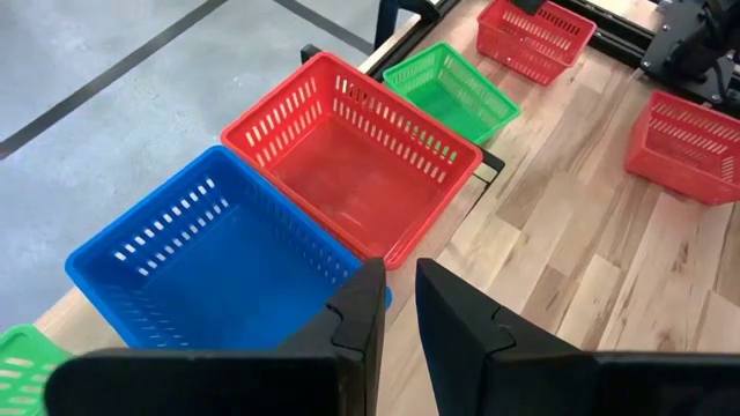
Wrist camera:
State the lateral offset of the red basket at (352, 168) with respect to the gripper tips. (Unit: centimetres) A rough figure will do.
Left 3 cm.
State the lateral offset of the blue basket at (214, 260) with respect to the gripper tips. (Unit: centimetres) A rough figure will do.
Left 12 cm.
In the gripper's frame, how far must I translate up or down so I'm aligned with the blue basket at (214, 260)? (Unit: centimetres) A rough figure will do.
Down 7 cm.
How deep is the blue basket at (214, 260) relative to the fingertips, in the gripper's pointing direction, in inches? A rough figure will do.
6 in.
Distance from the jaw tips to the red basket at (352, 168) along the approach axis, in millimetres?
210 mm.
